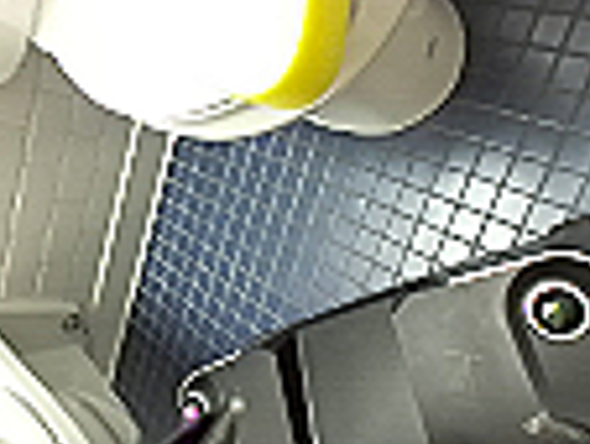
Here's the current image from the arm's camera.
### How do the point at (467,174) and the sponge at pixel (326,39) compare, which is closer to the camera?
The sponge at pixel (326,39)

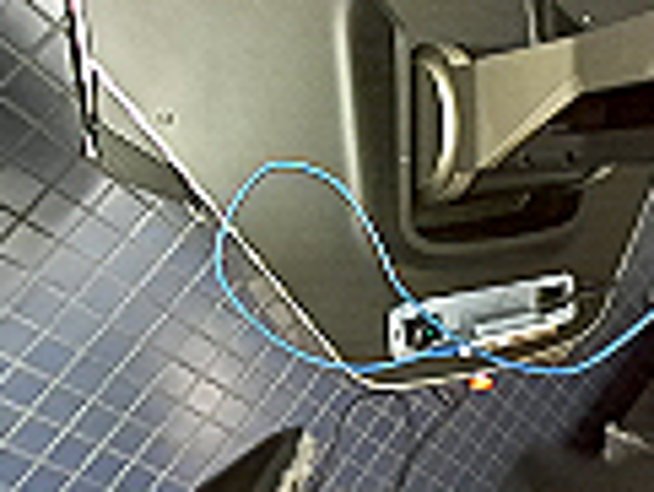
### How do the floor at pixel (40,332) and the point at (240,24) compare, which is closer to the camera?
The point at (240,24)

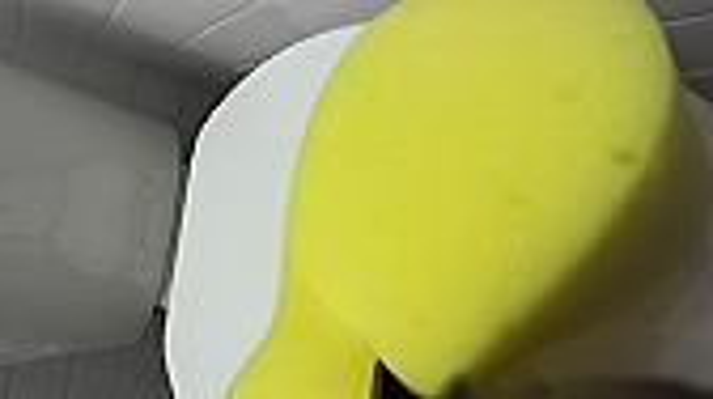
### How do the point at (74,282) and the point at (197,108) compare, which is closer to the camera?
The point at (74,282)

